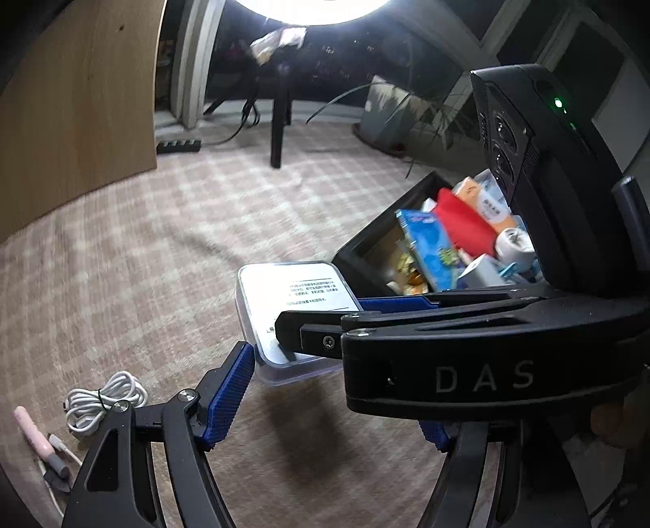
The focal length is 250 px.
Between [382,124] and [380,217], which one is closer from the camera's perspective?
[380,217]

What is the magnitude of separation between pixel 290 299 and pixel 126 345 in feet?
0.55

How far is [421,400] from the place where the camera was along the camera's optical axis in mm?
52

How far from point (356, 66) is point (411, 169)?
30.6cm

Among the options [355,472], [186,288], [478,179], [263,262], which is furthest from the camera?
[478,179]

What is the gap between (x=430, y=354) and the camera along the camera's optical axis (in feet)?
0.16

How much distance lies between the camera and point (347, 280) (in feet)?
0.78

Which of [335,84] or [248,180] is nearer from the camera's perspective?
[248,180]

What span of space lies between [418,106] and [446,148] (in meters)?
0.45

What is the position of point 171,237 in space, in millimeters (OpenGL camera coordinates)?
(-173, 41, -240)

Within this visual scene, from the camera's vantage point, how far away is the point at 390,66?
48.8 cm

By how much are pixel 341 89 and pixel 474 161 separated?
69.3 centimetres

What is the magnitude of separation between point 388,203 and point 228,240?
268 mm

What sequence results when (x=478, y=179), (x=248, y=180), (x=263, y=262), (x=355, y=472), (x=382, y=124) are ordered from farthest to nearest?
(x=382, y=124) → (x=478, y=179) → (x=248, y=180) → (x=263, y=262) → (x=355, y=472)

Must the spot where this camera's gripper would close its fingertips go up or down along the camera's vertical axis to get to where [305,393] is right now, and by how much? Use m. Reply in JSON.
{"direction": "down", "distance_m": 0.071}

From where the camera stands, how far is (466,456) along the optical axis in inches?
1.80

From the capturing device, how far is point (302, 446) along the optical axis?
6.93 inches

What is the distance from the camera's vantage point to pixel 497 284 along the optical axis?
0.706 feet

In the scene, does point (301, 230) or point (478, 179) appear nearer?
point (301, 230)

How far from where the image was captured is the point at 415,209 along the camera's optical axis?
1.180ft

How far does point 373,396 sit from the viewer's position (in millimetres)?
60

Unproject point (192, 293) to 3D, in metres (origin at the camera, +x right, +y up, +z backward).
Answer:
(-0.129, -0.018, -0.219)

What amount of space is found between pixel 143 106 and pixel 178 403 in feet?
1.17

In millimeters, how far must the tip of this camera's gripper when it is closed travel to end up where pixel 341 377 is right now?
111

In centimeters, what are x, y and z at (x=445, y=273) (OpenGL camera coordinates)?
(12.0, 0.1, -23.2)

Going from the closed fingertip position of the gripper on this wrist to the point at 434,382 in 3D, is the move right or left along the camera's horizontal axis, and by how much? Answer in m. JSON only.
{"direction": "right", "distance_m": 0.025}

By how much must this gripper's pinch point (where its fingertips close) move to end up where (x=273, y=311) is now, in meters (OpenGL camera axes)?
(-0.031, 0.013, -0.016)
